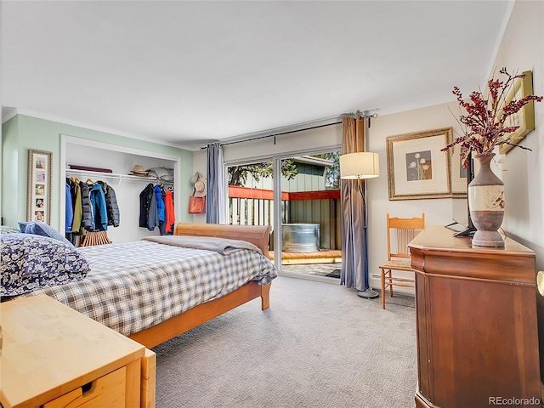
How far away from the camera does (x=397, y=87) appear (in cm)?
289

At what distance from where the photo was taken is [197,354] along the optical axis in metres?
1.98

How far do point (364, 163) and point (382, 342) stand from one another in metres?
1.76

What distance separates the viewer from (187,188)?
539cm

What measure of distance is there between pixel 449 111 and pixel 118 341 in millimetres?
3635

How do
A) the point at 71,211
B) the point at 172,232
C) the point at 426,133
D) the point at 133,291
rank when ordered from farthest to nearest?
the point at 172,232
the point at 71,211
the point at 426,133
the point at 133,291

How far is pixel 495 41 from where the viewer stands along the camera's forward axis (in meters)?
2.10

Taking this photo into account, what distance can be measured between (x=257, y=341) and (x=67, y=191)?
356 centimetres

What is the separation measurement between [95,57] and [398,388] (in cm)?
313

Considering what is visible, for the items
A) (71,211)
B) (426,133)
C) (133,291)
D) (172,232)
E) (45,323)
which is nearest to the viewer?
(45,323)

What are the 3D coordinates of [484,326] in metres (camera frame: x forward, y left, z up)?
(1.10, -0.82, -0.47)

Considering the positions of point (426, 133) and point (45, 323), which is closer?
point (45, 323)

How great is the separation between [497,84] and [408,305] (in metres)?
2.34

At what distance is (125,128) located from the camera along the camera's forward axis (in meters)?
4.24

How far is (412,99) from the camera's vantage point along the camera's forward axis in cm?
321

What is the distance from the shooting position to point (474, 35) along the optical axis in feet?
6.68

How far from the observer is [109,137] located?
168 inches

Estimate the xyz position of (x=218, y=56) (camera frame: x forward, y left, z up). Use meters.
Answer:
(2.29, 0.43, 1.18)

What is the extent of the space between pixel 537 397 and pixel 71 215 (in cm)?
488

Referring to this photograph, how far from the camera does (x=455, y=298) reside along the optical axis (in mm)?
1148

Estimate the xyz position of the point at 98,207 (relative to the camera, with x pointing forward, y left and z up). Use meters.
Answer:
(4.49, 2.74, -0.06)

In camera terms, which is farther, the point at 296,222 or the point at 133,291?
the point at 296,222

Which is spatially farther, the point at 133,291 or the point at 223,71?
the point at 223,71
